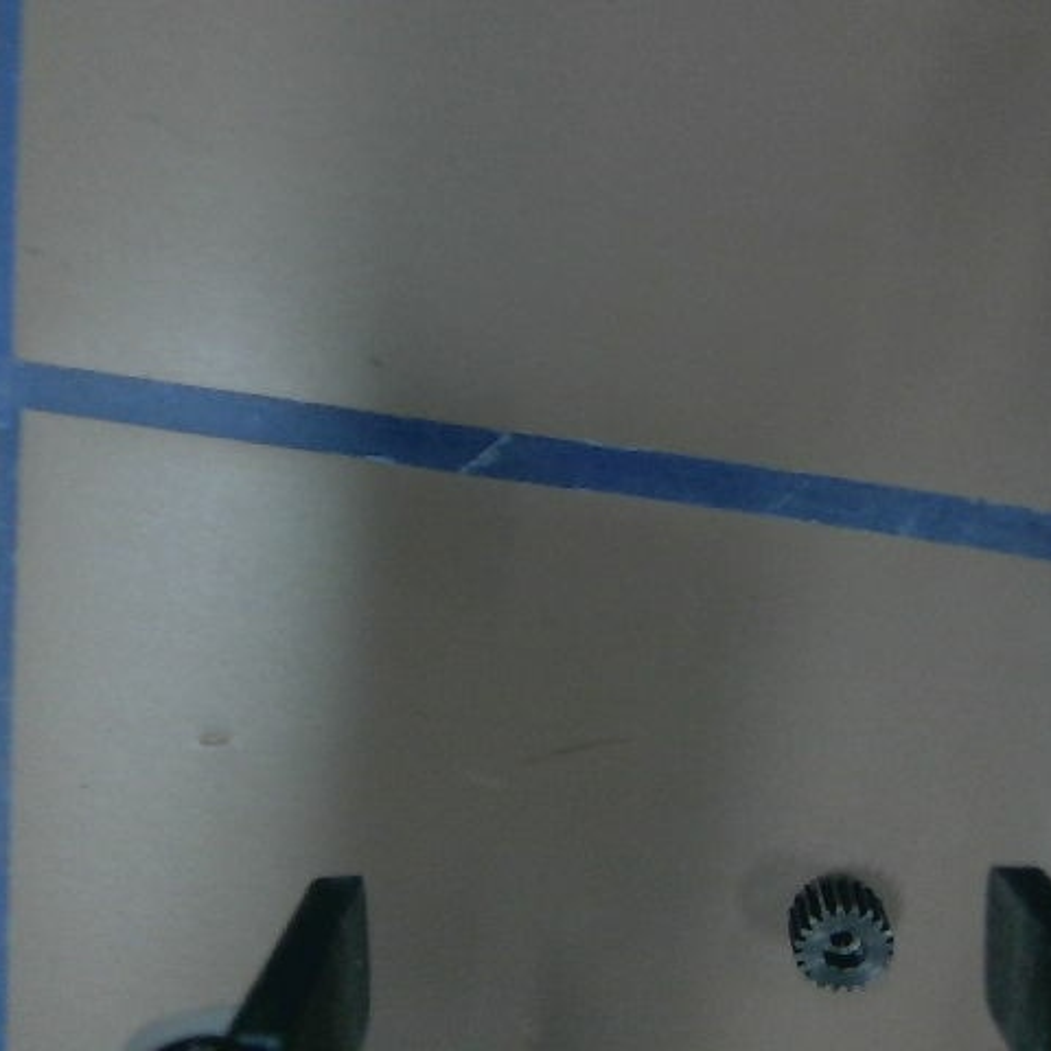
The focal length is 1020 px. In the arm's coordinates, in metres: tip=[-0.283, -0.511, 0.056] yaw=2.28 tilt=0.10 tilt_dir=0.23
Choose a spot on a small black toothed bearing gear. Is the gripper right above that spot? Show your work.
Small black toothed bearing gear: pixel (839, 929)
Spot straight below the gripper: (662, 736)
Gap right in the image ≈ 0.036 m
Gap up in the image ≈ -0.040 m
Image right, in the arm's axes = (cos(yaw), sin(yaw)) = (cos(2.28), sin(2.28)) = (-0.651, 0.759)
Image up, in the arm's axes = (-sin(yaw), cos(yaw)) = (-0.759, -0.651)
Move = gap right × image right + gap up × image up = 0.036 × (-0.651, 0.759) + (-0.040) × (-0.759, -0.651) = (0.007, 0.053) m
Target = tip + move = (-0.283, -0.511) + (0.007, 0.053) = (-0.276, -0.458) m
Distance to move = √(0.007² + 0.053²) = 0.053 m
Lined up (within 0.02 m)? 0.053 ≥ 0.02, so no
